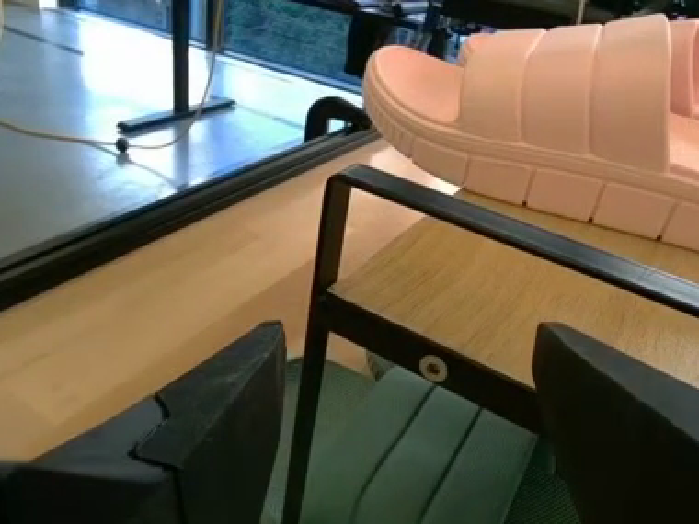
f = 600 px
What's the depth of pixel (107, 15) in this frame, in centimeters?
430.2 centimeters.

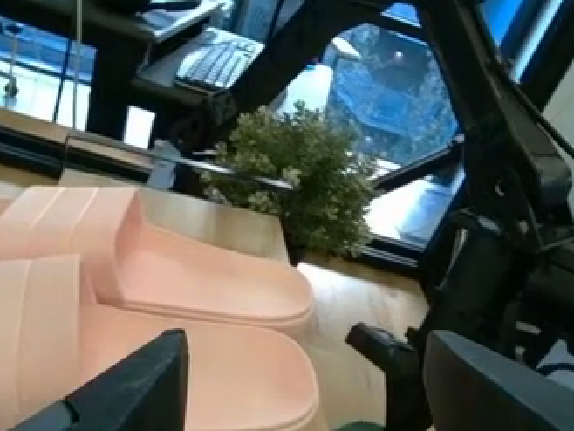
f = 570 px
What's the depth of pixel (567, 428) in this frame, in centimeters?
6.8 centimeters.

